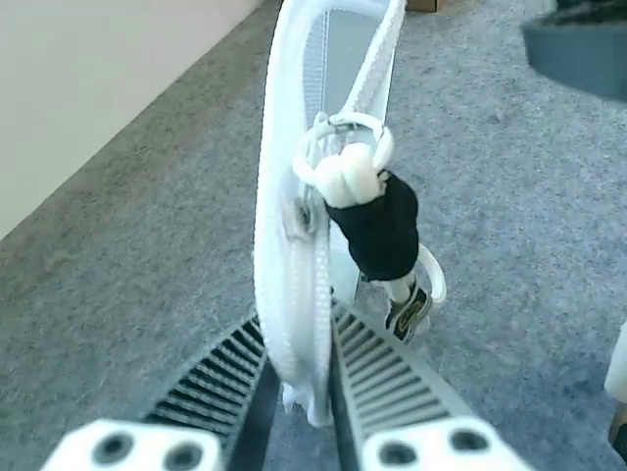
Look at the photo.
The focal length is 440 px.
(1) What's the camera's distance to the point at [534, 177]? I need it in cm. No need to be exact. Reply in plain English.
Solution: Maybe 31 centimetres.
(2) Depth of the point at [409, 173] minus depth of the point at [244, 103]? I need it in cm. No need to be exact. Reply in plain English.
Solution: -11 centimetres, approximately.
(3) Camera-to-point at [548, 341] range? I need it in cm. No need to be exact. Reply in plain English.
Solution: Its depth is about 25 centimetres.
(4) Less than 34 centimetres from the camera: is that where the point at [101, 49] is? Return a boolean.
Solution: false
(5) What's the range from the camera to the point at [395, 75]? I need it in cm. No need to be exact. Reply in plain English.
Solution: Around 41 centimetres.
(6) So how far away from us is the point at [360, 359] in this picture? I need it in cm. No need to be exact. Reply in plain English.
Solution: 10 centimetres or so.
